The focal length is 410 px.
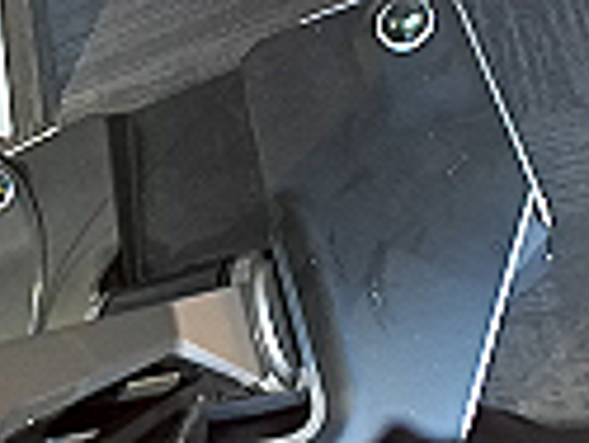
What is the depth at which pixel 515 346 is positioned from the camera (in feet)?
2.02

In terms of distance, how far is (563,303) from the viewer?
60.4 centimetres

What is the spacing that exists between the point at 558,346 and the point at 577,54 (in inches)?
16.74

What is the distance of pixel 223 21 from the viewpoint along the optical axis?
0.76m

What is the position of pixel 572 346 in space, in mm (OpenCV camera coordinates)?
(387, 175, 597)

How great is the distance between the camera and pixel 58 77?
854mm

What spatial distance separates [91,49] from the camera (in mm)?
838

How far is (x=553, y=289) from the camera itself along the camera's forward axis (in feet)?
2.00

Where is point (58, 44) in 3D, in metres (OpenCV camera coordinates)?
(-0.511, -0.384, 0.859)

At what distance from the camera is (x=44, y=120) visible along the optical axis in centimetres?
84.9

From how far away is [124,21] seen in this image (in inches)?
32.40

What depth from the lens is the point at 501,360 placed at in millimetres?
612

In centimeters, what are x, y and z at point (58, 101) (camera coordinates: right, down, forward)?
(-50.7, -25.9, 85.2)
